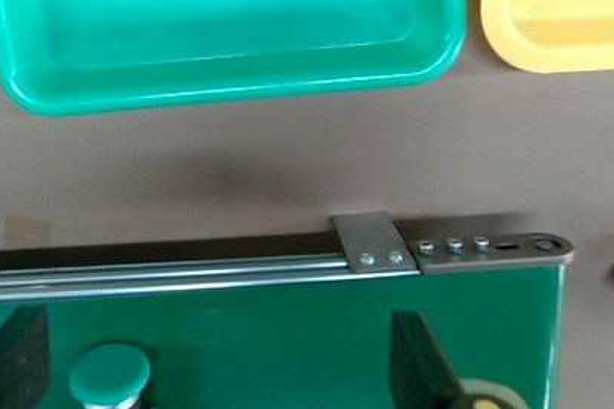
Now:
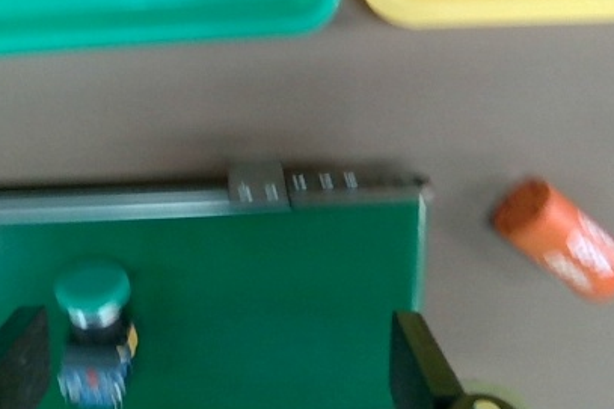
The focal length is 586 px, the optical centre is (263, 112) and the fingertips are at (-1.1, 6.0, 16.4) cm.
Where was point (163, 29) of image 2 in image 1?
[272, 83]
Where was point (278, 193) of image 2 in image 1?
[403, 259]
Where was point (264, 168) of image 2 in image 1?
[378, 230]
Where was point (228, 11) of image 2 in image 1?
[339, 61]
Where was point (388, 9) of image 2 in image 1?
[512, 54]
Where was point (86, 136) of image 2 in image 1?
[182, 196]
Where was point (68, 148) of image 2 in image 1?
[162, 209]
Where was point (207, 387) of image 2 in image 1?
out of view
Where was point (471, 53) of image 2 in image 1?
[596, 98]
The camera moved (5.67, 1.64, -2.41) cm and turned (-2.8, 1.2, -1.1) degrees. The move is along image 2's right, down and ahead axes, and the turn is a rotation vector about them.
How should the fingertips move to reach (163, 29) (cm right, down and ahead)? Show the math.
Same point in image 1: (272, 83)
Lens distortion: small
With the camera's turn undone = (272, 83) rotated by (2.8, -1.2, 1.1) degrees = (261, 54)
Disparity in x = 261 - 163 = 98 px
Pixels from centre = 261 - 263 = -2 px
Depth = (focal length × move right - pixels from centre × move ahead) / disparity = (586 × 5.67 - (-2) × (-2.41)) / 98 = (3322.62 - 4.82) / 98 = 3317.8 / 98 = 33.9 cm
Right of the camera = (x - centre x) × depth / focal length = (163 - 263) × 33.9 / 586 = -5.8 cm
Down from the camera = (y - centre y) × depth / focal length = (29 - 112) × 33.9 / 586 = -4.8 cm
Offset = (right, down, depth) - fingertips = (-5.8, -4.8, 33.9) - (-1.1, 6.0, 16.4) = (-4.7, -10.8, 17.5) cm
Would the fingertips close on that exact spot? no
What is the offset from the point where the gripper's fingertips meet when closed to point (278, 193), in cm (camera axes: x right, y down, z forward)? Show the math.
Same point in image 1: (403, 259)
Lens distortion: small
With the camera's turn undone = (403, 259) rotated by (2.8, -1.2, 1.1) degrees = (386, 231)
Disparity in x = 386 - 278 = 108 px
Pixels from centre = 386 - 263 = 123 px
Depth = (focal length × move right - pixels from centre × move ahead) / disparity = (586 × 5.67 - 123 × (-2.41)) / 108 = (3322.62 - (-296.43)) / 108 = 3619.05 / 108 = 33.5 cm
Right of the camera = (x - centre x) × depth / focal length = (278 - 263) × 33.5 / 586 = 0.9 cm
Down from the camera = (y - centre y) × depth / focal length = (193 - 112) × 33.5 / 586 = 4.6 cm
Offset = (right, down, depth) - fingertips = (0.9, 4.6, 33.5) - (-1.1, 6.0, 16.4) = (2.0, -1.4, 17.1) cm
Would the fingertips close on that exact spot? no
